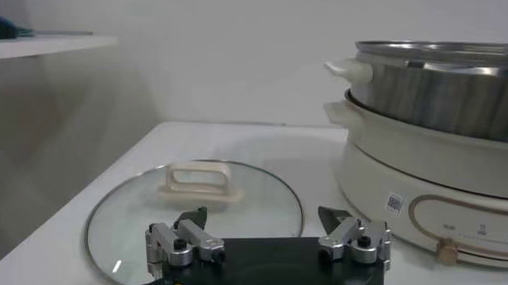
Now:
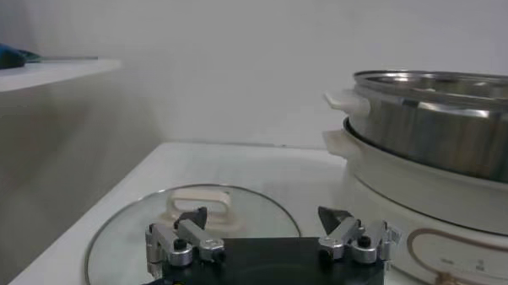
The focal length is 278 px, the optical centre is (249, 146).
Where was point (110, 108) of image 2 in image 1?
[108, 87]
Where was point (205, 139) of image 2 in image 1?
[204, 118]
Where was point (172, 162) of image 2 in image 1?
[171, 140]
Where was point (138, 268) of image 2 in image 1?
[138, 238]
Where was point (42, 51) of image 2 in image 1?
[36, 26]
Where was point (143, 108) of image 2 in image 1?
[141, 86]
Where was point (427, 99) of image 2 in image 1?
[433, 59]
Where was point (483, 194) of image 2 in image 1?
[488, 156]
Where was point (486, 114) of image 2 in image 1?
[495, 71]
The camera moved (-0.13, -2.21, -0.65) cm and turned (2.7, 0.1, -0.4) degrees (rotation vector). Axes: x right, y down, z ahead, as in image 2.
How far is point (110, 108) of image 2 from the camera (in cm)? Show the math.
Same point in image 1: (108, 87)
Lens distortion: small
With the camera's turn undone = (108, 87) rotated by (-2.7, -0.1, 0.4) degrees = (109, 100)
Shift in y = 100 - 108 = -8 px, too small to triangulate
Estimated depth ≈ 72.5 cm
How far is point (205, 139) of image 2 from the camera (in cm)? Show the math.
Same point in image 1: (204, 118)
Lens distortion: small
With the camera's turn undone = (204, 118) rotated by (-2.7, -0.1, 0.4) degrees = (204, 131)
Shift in y = 131 - 139 = -8 px, too small to triangulate
Estimated depth ≈ 73.6 cm
